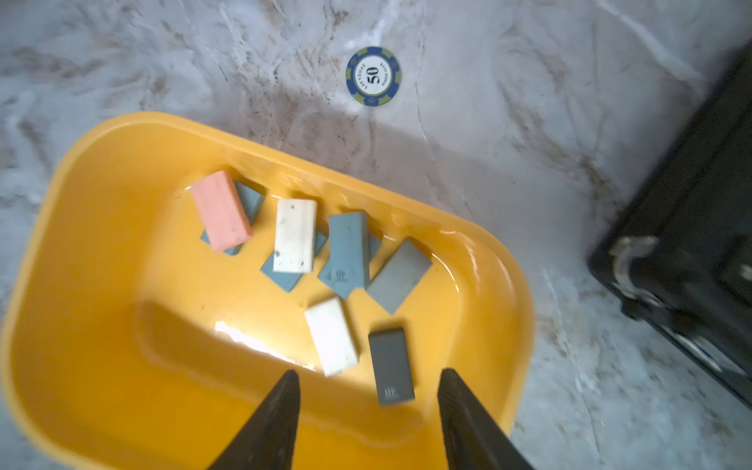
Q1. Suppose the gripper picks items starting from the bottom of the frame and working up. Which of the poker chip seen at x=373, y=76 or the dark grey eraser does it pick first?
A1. the dark grey eraser

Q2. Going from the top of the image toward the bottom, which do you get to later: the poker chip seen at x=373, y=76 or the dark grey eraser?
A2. the dark grey eraser

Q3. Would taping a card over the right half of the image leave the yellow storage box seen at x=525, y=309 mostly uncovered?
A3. no

